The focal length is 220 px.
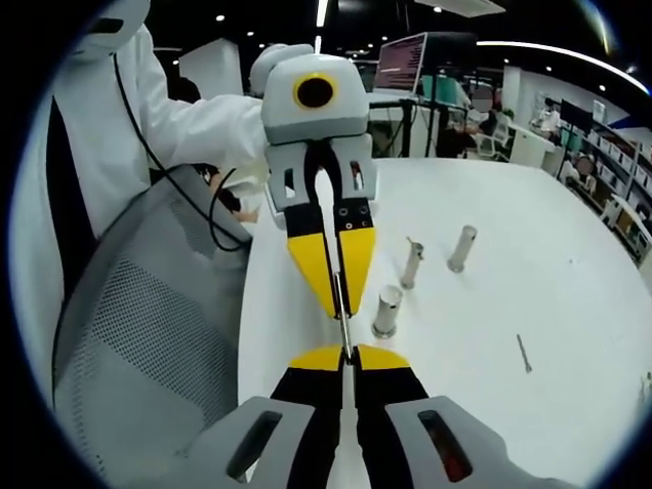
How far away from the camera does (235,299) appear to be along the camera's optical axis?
0.953ft

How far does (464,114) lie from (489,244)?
7.188 ft

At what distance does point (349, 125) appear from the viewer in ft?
0.467

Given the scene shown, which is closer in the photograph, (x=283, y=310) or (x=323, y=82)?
(x=323, y=82)

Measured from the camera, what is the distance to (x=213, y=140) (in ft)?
0.787

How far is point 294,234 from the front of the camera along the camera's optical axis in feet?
0.410

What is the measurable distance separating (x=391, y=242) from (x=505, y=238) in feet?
0.730

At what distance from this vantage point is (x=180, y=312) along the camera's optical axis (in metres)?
0.201

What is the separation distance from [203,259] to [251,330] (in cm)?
12.1

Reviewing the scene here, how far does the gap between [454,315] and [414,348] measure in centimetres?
6.5

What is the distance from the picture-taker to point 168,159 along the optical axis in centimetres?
23.4

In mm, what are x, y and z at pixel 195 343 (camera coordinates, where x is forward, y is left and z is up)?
(199, 150, -111)

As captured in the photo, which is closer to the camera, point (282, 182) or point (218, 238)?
point (282, 182)

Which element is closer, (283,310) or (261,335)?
(261,335)

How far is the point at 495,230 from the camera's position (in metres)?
0.311

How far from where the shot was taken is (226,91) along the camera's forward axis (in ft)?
11.090

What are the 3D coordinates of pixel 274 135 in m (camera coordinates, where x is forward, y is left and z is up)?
(0.142, 0.038, 0.079)
